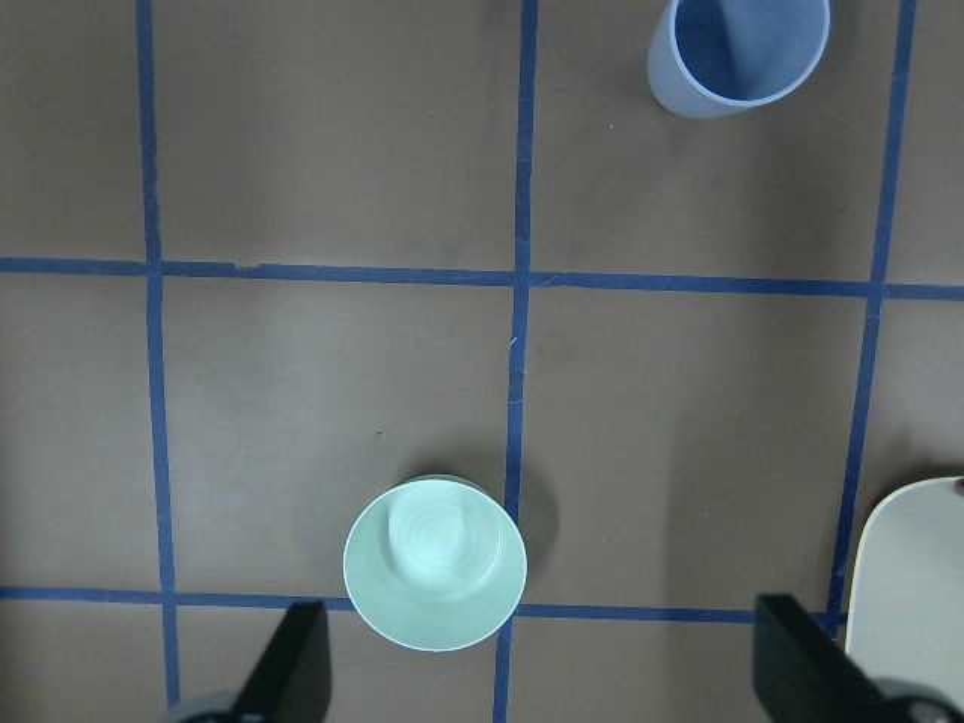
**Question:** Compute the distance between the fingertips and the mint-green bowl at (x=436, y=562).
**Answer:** ~35 cm

